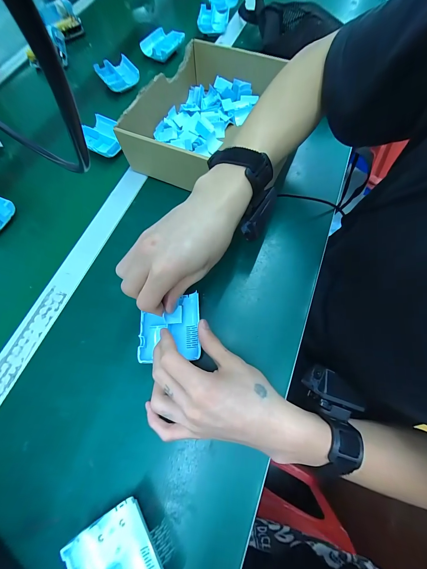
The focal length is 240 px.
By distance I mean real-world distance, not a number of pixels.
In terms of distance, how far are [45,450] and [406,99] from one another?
1.600ft

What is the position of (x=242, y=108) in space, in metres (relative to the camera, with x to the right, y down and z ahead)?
(0.051, -0.306, 0.413)

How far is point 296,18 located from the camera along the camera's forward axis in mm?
434

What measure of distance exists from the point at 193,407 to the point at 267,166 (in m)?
0.238

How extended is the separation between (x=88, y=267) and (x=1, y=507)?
26.7cm

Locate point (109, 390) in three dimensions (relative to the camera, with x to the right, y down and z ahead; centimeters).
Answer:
(-12.2, 12.5, 27.9)

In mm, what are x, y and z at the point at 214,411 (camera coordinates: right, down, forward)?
(1, 110, 206)

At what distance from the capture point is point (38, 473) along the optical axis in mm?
249

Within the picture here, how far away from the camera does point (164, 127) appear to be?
1.287 ft

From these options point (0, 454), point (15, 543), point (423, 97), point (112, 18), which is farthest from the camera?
point (112, 18)

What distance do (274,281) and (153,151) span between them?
0.802 ft

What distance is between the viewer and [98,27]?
788 mm

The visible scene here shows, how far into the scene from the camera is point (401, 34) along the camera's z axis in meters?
0.185

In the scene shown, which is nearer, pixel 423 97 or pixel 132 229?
pixel 423 97

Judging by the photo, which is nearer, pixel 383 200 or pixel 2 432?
pixel 383 200

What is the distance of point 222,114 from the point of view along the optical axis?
1.336ft

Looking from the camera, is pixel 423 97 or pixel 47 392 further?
pixel 47 392

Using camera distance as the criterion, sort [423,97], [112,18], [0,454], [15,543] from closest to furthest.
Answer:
[423,97] → [15,543] → [0,454] → [112,18]

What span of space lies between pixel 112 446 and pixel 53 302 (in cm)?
19.4

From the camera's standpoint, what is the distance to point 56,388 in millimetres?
279

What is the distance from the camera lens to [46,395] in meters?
0.276

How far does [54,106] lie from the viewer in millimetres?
594

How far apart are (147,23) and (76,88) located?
0.325m
